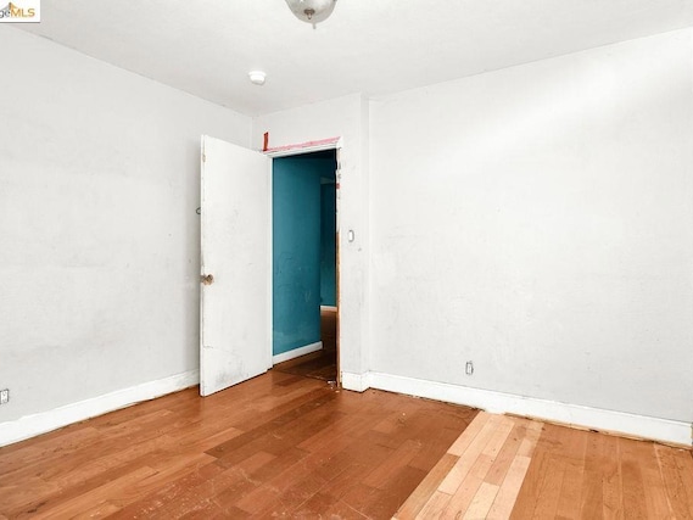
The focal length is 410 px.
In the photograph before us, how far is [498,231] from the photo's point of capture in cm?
324

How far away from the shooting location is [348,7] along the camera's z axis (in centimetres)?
238

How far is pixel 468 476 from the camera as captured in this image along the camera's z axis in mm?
2254

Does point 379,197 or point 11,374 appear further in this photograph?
point 379,197

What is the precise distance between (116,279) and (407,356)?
2.49 m

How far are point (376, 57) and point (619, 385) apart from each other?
285 centimetres

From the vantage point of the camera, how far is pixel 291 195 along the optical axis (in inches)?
186

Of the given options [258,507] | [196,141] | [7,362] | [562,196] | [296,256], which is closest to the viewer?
[258,507]

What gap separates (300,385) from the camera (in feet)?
12.4

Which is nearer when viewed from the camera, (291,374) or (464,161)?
(464,161)

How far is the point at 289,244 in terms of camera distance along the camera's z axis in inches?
185

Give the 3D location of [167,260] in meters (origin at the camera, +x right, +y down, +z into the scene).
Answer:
(-1.56, 0.00, 3.48)

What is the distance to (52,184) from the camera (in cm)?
274

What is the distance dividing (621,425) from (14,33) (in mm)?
4757

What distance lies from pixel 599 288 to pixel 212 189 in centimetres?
310

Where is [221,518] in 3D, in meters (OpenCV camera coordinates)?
(-0.58, 1.18, 1.84)

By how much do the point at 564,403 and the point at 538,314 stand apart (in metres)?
0.65

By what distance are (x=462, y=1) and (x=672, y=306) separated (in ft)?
7.61

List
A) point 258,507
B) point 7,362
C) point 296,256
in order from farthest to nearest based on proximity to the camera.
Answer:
point 296,256
point 7,362
point 258,507

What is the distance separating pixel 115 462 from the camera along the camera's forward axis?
2321mm

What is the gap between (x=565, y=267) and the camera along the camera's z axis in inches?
119

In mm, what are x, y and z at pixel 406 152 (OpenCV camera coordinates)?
(525, -952, 3638)

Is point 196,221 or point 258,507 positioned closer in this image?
point 258,507
